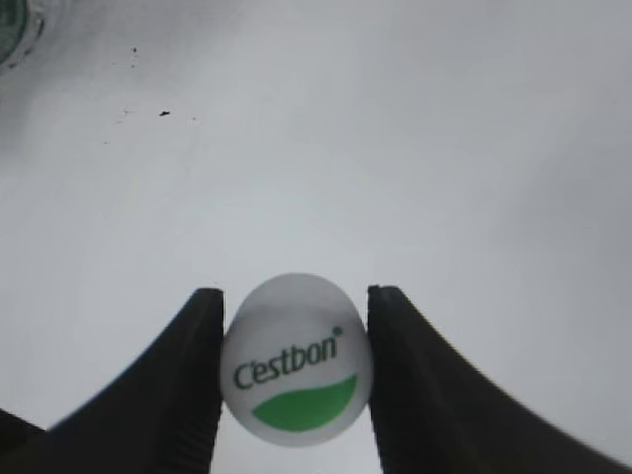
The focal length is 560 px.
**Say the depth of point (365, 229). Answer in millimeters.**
It's about 234 millimeters away.

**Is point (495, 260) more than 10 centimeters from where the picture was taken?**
yes

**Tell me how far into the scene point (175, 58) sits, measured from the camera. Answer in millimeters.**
Approximately 219 millimeters.

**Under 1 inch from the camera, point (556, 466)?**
no

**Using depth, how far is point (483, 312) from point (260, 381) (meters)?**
Just about 0.160 meters.

